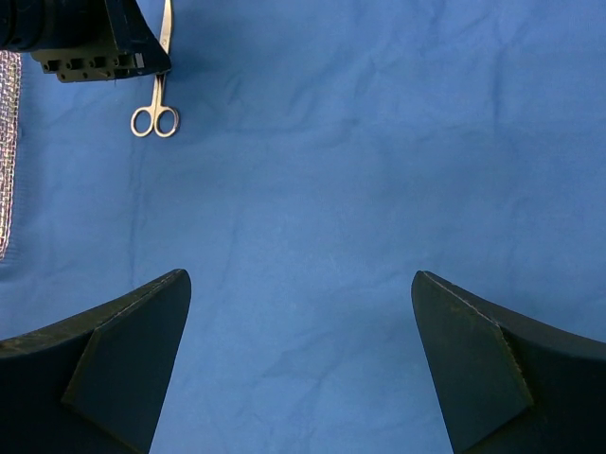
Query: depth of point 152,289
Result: 11.7 centimeters.
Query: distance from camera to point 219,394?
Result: 31.4 centimeters.
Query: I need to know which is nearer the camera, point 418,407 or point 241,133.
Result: Point 418,407.
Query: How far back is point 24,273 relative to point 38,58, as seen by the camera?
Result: 11.3 centimeters.
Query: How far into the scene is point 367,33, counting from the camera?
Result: 29.6 centimeters.
